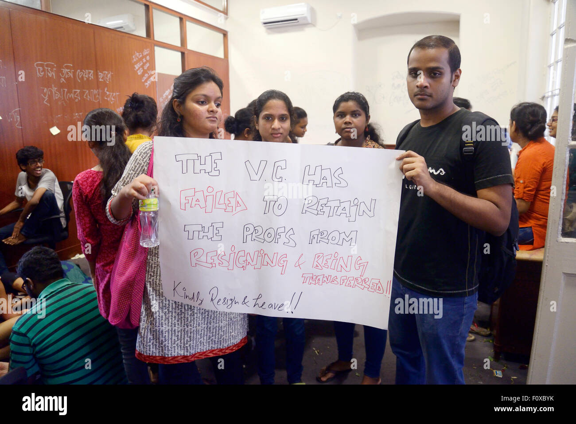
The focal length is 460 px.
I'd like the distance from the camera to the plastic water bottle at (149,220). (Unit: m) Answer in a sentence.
The picture puts the plastic water bottle at (149,220) at a depth of 1.48m.
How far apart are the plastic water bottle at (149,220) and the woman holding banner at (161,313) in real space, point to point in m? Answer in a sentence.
The actual distance between the plastic water bottle at (149,220) and the woman holding banner at (161,313) is close to 0.30m.
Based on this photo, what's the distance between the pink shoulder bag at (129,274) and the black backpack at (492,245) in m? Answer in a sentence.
From the pink shoulder bag at (129,274) to the black backpack at (492,245) it is 1.14m.
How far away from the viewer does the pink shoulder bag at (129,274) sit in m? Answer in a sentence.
From the lens, the pink shoulder bag at (129,274) is about 1.44m away.
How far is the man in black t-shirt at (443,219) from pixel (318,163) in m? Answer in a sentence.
The direct distance between the man in black t-shirt at (443,219) and pixel (318,163) works out to 0.42m.
